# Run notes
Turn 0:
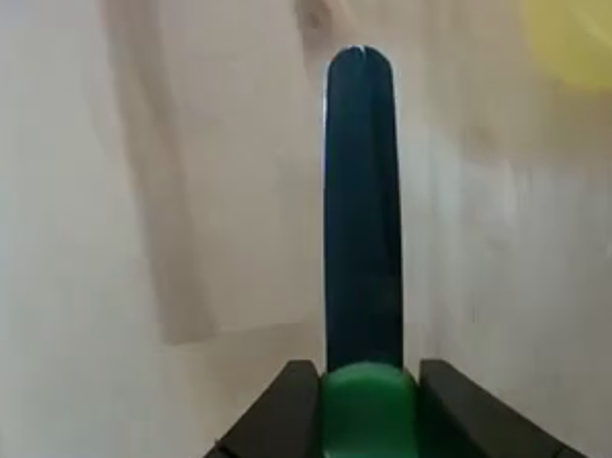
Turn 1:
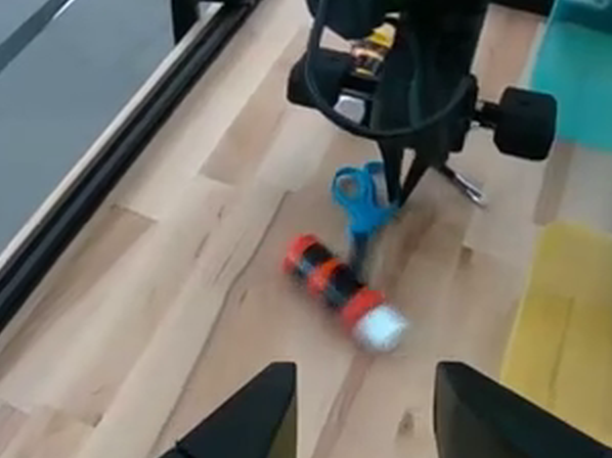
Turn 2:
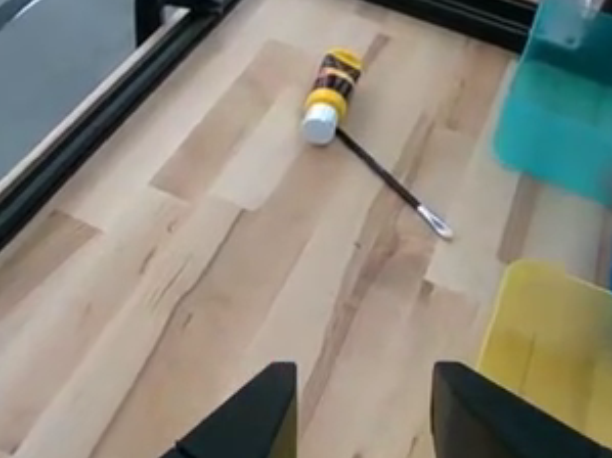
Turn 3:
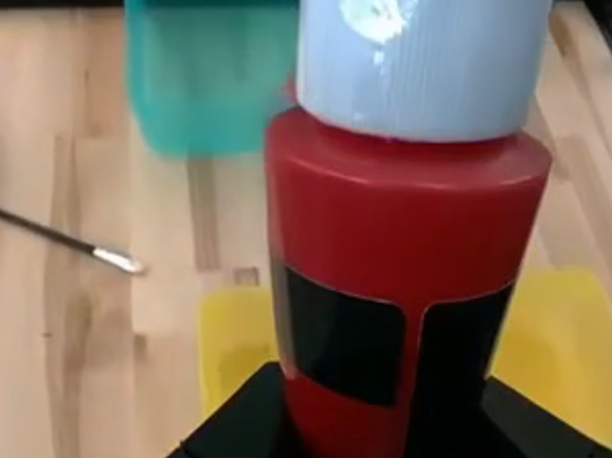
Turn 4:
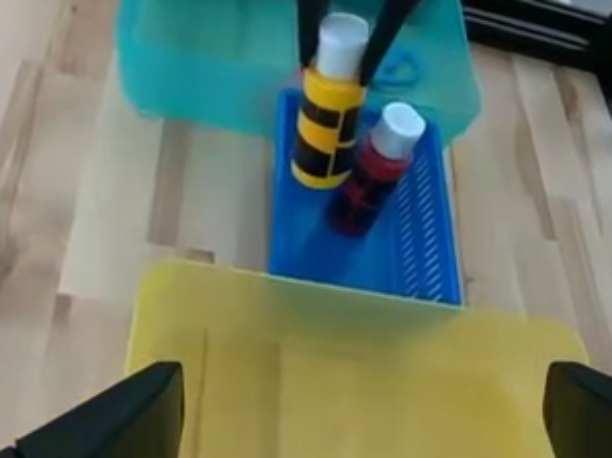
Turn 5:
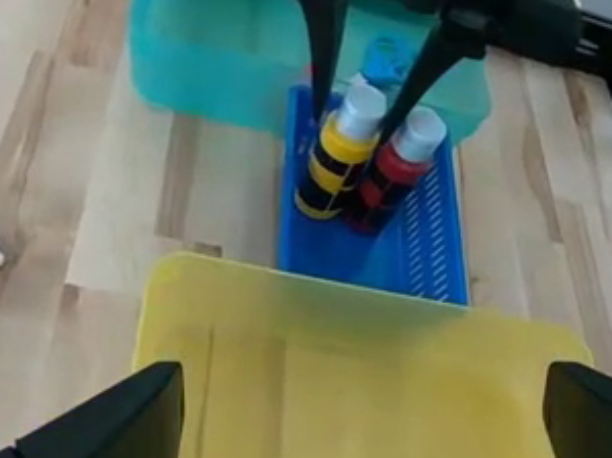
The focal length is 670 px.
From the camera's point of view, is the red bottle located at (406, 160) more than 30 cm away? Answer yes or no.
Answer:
Yes.
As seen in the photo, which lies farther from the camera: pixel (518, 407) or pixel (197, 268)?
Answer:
pixel (518, 407)
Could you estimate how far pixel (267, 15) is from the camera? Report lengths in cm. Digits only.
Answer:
55.9
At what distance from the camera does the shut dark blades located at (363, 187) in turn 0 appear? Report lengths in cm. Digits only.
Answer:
9.6
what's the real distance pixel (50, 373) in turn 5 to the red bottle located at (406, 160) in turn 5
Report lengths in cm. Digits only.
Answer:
23.3
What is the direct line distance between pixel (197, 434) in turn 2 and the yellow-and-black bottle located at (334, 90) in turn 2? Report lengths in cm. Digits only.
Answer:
50.9
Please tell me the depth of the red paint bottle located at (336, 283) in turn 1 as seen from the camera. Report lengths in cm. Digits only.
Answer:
45.3
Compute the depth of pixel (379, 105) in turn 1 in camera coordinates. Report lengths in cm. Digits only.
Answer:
44.7
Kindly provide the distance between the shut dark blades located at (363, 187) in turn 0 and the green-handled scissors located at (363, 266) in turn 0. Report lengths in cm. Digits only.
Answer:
1.2
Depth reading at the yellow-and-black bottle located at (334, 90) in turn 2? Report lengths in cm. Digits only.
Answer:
56.4
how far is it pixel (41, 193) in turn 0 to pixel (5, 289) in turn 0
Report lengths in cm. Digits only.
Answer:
2.4
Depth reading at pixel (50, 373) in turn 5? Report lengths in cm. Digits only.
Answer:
34.6
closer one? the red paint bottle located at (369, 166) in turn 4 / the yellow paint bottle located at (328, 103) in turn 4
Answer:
yellow paint bottle
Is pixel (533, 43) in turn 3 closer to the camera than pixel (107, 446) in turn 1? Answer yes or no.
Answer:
Yes.
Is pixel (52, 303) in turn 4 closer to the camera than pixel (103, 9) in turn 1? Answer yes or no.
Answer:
Yes.
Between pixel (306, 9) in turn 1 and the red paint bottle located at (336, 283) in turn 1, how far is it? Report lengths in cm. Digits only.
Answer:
35.3
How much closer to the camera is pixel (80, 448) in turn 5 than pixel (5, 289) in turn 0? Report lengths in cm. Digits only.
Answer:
8.4
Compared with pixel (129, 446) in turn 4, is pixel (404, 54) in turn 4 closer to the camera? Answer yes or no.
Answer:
No.
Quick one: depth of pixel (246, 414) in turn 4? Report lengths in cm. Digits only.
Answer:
36.6
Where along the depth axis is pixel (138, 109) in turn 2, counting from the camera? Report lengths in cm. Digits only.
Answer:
56.3
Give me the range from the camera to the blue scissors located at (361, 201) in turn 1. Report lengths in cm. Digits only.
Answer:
49.4
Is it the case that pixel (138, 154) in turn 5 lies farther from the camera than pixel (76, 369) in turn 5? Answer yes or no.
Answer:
Yes.
